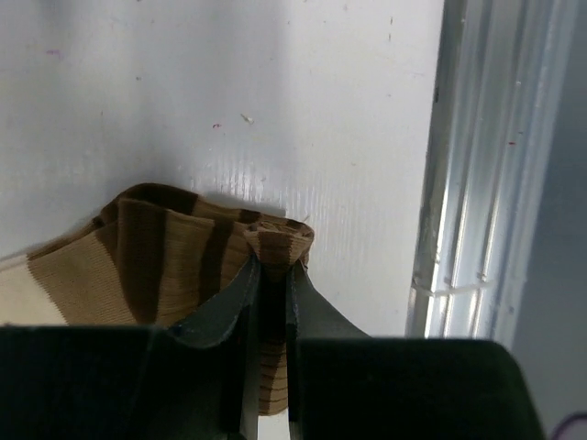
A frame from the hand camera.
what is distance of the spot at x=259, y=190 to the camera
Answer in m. ~0.176 m.
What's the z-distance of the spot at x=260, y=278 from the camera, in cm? ~11.6 cm.
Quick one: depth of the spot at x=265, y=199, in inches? ~7.0 in.
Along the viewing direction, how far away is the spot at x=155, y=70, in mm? ~147 mm.
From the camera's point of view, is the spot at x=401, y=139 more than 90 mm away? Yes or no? Yes.
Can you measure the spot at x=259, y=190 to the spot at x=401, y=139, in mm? ~87 mm.
